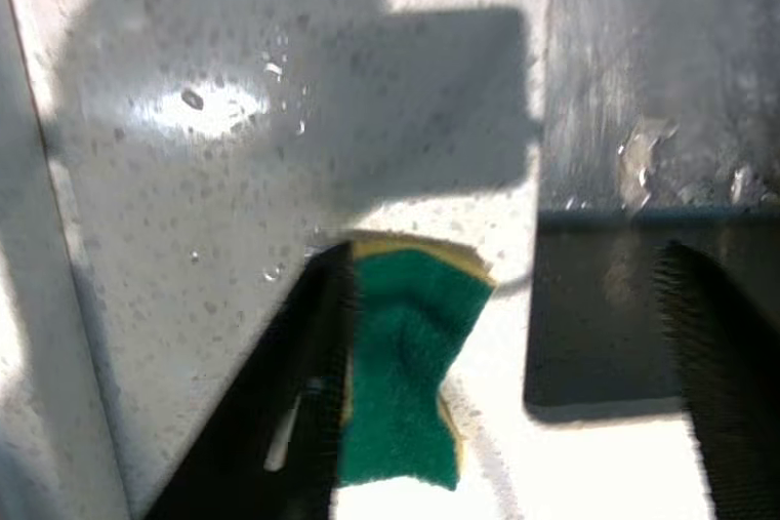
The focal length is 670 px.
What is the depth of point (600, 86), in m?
0.438
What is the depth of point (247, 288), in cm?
22.5
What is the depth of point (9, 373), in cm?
18.3
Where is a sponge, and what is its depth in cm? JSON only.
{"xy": [422, 277], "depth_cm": 22.2}
